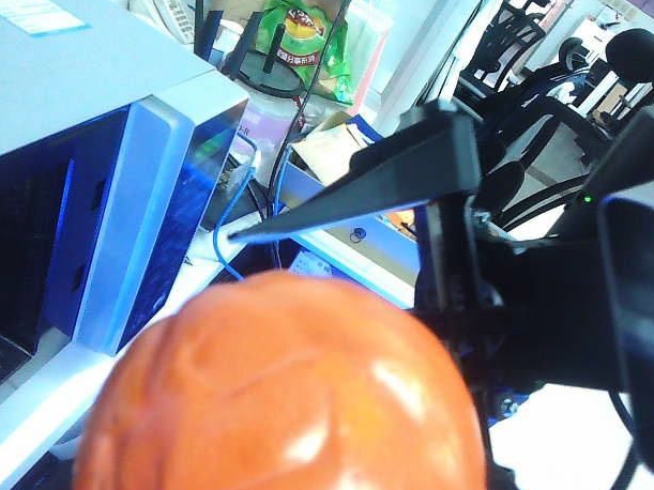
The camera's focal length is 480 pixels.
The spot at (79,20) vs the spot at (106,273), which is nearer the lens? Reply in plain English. Between the spot at (79,20) and the spot at (106,273), the one that comes first in depth is the spot at (79,20).
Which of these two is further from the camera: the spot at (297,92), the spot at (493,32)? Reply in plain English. Of the spot at (297,92) and the spot at (493,32), the camera is farther from the spot at (493,32).
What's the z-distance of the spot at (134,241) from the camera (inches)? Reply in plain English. The range from the camera to the spot at (134,241) is 12.9 in.
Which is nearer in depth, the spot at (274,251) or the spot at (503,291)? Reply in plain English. In this photo, of the spot at (274,251) and the spot at (503,291), the one closer to the camera is the spot at (503,291).
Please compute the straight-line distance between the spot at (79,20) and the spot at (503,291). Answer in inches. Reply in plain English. The spot at (503,291) lies at a distance from the spot at (79,20) of about 11.2 in.
